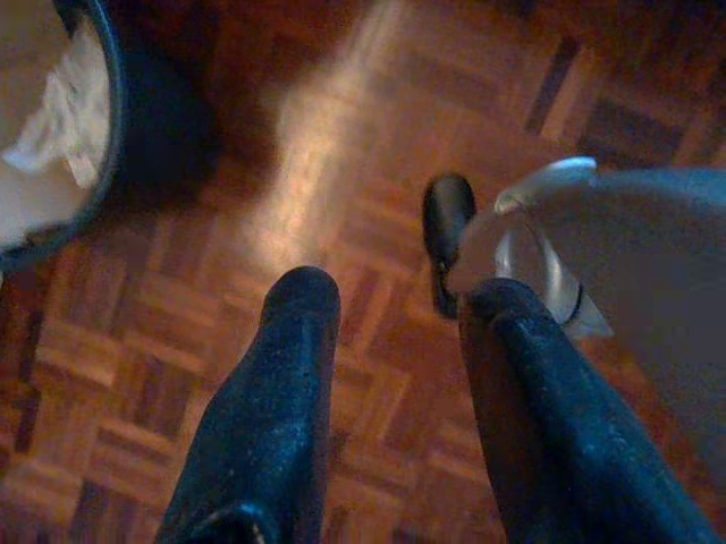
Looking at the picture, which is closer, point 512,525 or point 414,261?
point 512,525

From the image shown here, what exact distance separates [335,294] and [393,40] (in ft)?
1.91

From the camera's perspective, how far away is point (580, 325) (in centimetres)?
29.3

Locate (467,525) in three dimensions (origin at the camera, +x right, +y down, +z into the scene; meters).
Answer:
(0.159, 0.394, 0.727)

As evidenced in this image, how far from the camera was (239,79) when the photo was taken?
61.6 centimetres

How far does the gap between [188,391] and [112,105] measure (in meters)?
0.50

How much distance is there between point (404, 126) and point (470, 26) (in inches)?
5.80

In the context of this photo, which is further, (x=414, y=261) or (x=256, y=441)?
(x=414, y=261)

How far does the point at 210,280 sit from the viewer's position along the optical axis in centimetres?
68.7

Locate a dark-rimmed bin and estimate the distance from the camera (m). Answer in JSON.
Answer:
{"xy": [107, 170], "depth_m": 0.355}

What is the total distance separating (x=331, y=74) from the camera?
1.981 feet

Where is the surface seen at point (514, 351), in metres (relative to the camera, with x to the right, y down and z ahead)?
(0.023, 0.012, 0.071)

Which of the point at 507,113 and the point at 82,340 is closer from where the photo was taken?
the point at 507,113

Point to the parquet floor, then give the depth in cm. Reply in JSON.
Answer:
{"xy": [339, 146], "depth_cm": 62.8}

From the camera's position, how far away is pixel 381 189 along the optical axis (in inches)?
25.06

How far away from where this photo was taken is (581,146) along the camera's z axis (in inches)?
23.75

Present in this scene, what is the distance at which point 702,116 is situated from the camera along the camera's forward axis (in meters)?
0.58

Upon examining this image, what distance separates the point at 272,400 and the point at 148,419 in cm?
80.3

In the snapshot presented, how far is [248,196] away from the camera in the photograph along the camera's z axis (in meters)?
0.65
